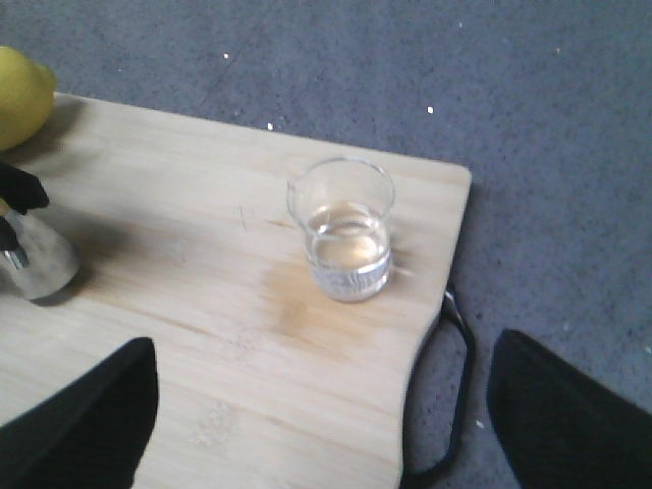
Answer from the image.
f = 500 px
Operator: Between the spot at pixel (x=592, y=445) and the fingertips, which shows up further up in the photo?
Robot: the fingertips
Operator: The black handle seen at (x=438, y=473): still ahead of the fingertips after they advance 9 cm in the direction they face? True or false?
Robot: false
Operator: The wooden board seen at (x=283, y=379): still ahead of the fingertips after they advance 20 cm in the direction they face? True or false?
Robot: false
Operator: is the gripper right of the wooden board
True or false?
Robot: true
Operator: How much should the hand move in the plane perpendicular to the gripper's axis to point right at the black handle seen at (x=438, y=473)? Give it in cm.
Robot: 4.6 cm to the right, 9.9 cm down
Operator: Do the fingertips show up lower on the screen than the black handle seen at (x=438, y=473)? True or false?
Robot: false
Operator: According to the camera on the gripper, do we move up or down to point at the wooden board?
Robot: down
